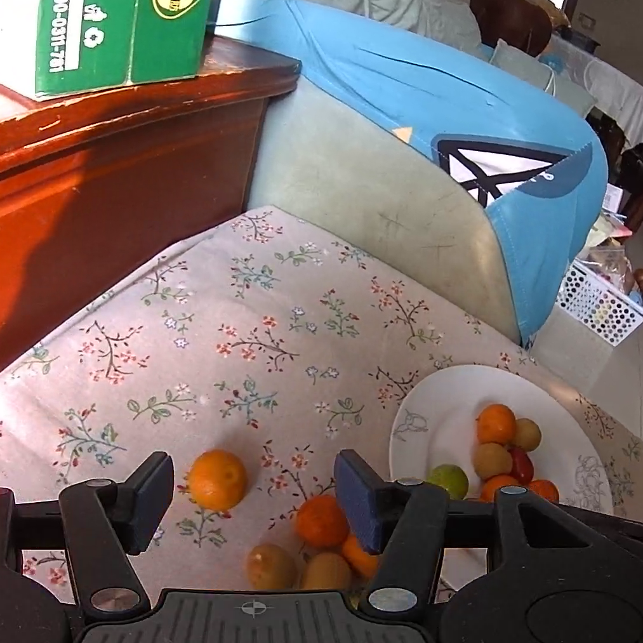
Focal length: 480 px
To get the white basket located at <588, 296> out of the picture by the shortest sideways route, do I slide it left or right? Right.
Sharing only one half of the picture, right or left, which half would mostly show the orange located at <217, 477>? Left.
